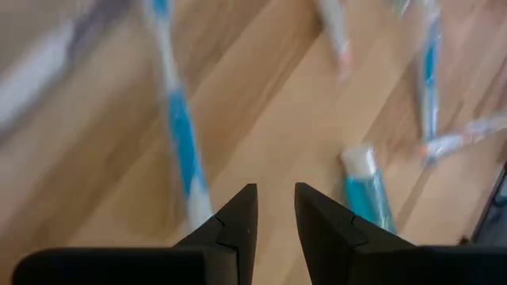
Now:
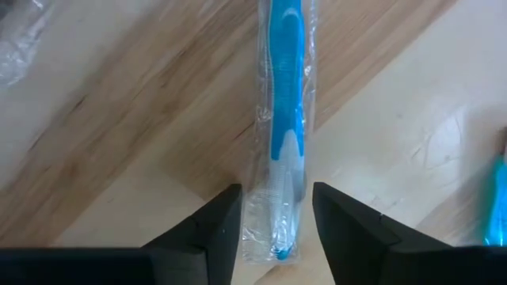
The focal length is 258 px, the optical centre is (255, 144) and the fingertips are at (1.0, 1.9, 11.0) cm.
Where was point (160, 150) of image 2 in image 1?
[113, 202]
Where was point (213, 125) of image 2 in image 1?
[146, 182]
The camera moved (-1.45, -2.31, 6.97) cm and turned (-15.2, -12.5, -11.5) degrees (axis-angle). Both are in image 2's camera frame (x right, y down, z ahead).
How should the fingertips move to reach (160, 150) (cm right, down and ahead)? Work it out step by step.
In image 1: (113, 202)
Lens distortion: small
Corrected for the turn = (113, 202) rotated by (15.2, 12.5, 11.5) degrees = (179, 110)
Disparity in y = 110 - 150 = -40 px
Pixels from centre = 110 - 144 = -34 px
Depth = (focal length * move down - pixels from centre * move ahead) / disparity = (258 * (-2.31) - (-34) * 6.97) / (-40) = (-595.98 - (-236.98)) / (-40) = -359 / (-40) = 9.0 cm
Right of the camera = (x - centre x) * depth / focal length = (160 - 255) * 9.0 / 258 = -3.3 cm
Down from the camera = (y - centre y) * depth / focal length = (150 - 144) * 9.0 / 258 = 0.2 cm
Offset = (right, down, depth) - fingertips = (-3.3, 0.2, 9.0) - (1.0, 1.9, 11.0) = (-4.3, -1.7, -2.0) cm
Between the fingers? no
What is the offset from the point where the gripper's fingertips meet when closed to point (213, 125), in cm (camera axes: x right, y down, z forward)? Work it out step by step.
In image 1: (146, 182)
Lens distortion: small
Corrected for the turn = (146, 182) rotated by (15.2, 12.5, 11.5) degrees = (209, 97)
Disparity in y = 97 - 125 = -28 px
Pixels from centre = 97 - 144 = -47 px
Depth = (focal length * move down - pixels from centre * move ahead) / disparity = (258 * (-2.31) - (-47) * 6.97) / (-28) = (-595.98 - (-327.59)) / (-28) = -268.39 / (-28) = 9.6 cm
Right of the camera = (x - centre x) * depth / focal length = (213 - 255) * 9.6 / 258 = -1.6 cm
Down from the camera = (y - centre y) * depth / focal length = (125 - 144) * 9.6 / 258 = -0.7 cm
Offset = (right, down, depth) - fingertips = (-1.6, -0.7, 9.6) - (1.0, 1.9, 11.0) = (-2.6, -2.6, -1.4) cm
Between the fingers? no
